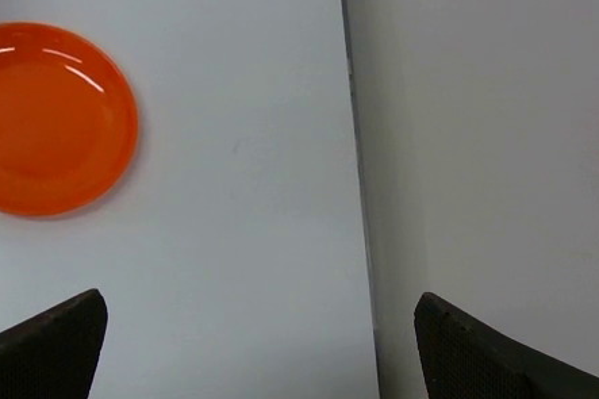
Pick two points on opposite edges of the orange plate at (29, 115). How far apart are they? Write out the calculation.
Real size ≈ 14.9 cm
Edge pixels: (28, 23), (28, 214)
Size in the image = 214 - 23 = 191 px
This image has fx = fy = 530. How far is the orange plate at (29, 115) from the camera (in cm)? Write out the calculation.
Depth = focal length × real size / size in the image = 530 × 14.9 / 191 = 41.3 cm
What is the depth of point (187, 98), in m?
0.451
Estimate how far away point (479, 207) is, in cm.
38.9
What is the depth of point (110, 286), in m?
0.408
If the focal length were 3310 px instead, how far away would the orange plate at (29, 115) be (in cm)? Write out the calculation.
Depth = focal length × real size / size in the image = 3310 × 14.9 / 191 = 258.2 cm
